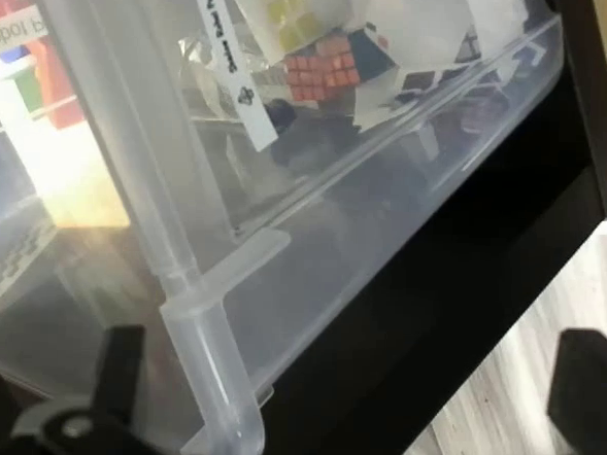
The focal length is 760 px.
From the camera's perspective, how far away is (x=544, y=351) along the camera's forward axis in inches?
69.70

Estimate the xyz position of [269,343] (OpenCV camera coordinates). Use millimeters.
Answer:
(-12, 41, 263)

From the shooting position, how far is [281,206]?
269 mm

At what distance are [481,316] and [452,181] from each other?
6.6 centimetres

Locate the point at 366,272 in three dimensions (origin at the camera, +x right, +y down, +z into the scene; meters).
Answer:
(0.025, 0.018, 0.309)

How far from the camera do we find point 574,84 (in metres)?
0.428

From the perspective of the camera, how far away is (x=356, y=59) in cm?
32.5

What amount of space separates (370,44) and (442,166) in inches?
2.48

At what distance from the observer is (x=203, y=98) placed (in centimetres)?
25.2

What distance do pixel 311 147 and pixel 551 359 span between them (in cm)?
160.9

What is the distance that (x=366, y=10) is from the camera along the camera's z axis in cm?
33.6

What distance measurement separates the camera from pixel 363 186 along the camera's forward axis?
306 millimetres

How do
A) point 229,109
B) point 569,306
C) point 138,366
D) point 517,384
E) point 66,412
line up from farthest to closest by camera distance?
point 517,384 > point 569,306 > point 229,109 > point 138,366 > point 66,412

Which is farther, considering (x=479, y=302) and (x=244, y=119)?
(x=479, y=302)

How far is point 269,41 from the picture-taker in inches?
11.25

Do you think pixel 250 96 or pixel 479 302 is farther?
pixel 479 302

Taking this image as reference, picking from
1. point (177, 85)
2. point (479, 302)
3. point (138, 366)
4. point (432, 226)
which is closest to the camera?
point (138, 366)

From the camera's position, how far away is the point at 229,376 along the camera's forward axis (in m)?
0.229

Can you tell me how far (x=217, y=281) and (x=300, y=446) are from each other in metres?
0.105

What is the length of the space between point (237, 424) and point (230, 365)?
0.021 meters

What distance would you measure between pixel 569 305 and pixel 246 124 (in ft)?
5.021

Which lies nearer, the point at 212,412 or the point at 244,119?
the point at 212,412

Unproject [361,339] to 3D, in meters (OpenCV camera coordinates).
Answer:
(0.026, 0.051, 0.350)
